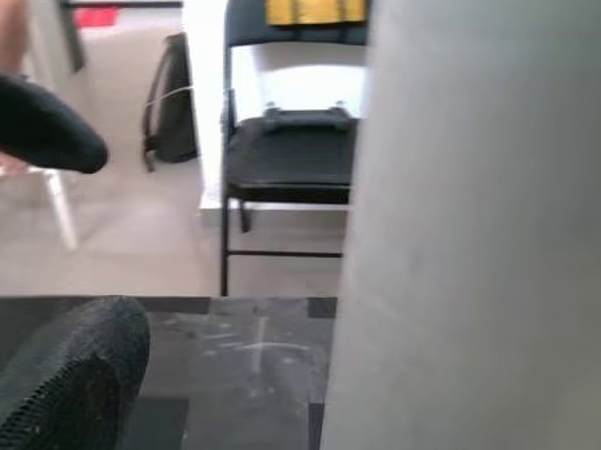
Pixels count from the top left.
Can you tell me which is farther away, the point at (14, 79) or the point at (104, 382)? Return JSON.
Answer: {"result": "point at (14, 79)"}
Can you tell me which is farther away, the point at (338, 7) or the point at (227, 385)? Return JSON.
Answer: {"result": "point at (338, 7)"}
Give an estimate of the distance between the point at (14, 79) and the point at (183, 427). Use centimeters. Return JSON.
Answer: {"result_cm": 17.6}
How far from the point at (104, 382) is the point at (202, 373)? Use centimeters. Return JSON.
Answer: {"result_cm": 23.1}
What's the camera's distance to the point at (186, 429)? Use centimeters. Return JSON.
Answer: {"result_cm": 26.2}
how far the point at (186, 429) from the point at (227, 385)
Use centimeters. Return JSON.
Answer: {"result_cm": 3.4}
